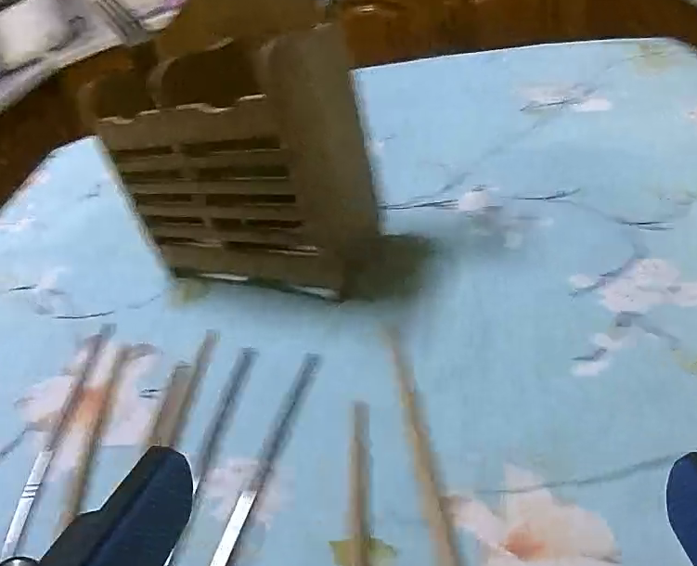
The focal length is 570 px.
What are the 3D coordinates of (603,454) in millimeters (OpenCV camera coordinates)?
(93, 64, 190)

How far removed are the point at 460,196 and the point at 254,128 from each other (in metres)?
0.150

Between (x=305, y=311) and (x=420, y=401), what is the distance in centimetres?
9.3

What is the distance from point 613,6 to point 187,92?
97.2cm

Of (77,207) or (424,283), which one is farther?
(77,207)

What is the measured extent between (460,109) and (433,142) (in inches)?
2.37

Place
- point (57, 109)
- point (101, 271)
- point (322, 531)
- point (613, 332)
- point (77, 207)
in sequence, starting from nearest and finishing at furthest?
point (322, 531)
point (613, 332)
point (101, 271)
point (77, 207)
point (57, 109)

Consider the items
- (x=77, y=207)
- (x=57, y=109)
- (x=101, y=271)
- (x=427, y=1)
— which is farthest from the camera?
(x=57, y=109)

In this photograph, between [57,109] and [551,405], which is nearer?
[551,405]

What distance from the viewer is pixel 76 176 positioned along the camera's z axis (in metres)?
0.604

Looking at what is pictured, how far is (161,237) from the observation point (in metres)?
0.347

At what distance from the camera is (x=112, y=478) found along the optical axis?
9.75 inches

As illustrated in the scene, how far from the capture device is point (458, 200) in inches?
13.65

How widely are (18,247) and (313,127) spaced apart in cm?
39.7

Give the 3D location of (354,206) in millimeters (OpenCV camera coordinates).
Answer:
(3, -40, 302)

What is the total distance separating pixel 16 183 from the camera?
1283 millimetres

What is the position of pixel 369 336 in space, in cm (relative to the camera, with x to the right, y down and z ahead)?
(1.0, 2.6, 27.6)

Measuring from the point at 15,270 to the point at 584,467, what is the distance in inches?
19.00

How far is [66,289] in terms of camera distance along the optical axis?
400 millimetres

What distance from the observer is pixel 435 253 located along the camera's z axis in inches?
12.26

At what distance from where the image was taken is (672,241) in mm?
267

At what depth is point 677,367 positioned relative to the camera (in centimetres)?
20.7
